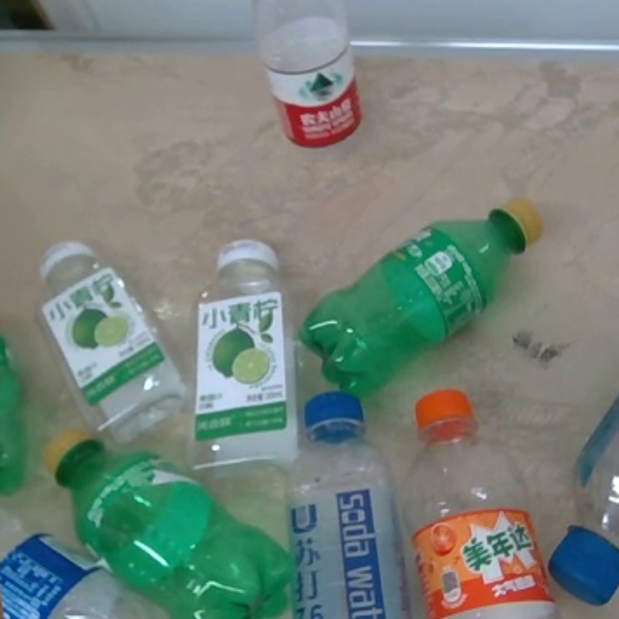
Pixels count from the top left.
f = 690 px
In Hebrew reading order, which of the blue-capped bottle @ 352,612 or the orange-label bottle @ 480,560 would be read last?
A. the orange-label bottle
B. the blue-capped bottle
B.
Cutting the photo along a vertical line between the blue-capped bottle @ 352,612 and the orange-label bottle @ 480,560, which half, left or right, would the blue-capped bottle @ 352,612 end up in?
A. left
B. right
A.
